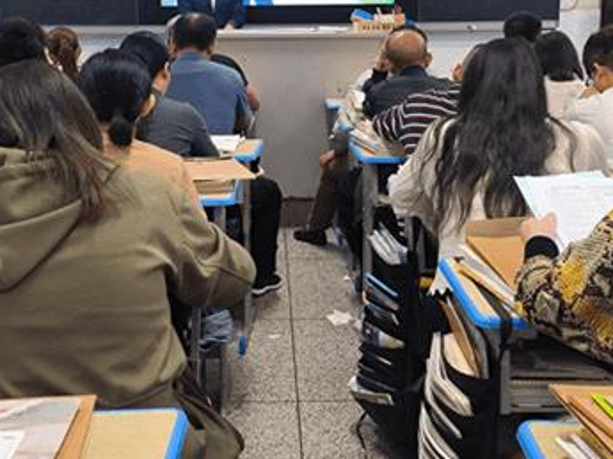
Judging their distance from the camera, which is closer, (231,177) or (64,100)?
(64,100)

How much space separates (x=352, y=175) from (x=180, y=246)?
2656mm

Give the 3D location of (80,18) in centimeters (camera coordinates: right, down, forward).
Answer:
(-154, -143, 576)

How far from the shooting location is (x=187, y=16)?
3.83 metres

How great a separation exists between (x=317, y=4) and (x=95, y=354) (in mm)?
4696

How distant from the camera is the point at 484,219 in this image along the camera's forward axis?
7.28ft

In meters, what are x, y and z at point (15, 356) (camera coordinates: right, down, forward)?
(-0.47, 0.20, 1.40)

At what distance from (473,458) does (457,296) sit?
31cm

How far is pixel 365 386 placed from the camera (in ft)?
8.53

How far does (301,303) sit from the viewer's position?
3.76 meters

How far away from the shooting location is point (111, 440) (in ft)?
3.86

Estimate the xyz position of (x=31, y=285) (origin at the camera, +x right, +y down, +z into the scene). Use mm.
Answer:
(-436, 88, 1365)

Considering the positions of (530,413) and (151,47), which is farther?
(151,47)

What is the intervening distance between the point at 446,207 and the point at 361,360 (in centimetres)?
60

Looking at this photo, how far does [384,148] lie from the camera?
3345 millimetres

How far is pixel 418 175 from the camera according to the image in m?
2.42

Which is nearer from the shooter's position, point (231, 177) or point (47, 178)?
point (47, 178)

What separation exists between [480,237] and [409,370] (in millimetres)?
712

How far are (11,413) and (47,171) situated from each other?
0.40m

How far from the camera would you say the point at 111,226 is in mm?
1411

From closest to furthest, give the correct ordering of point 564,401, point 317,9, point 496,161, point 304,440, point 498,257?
1. point 564,401
2. point 498,257
3. point 496,161
4. point 304,440
5. point 317,9

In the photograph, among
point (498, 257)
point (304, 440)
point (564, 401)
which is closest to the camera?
point (564, 401)

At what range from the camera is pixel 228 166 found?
2.81 metres
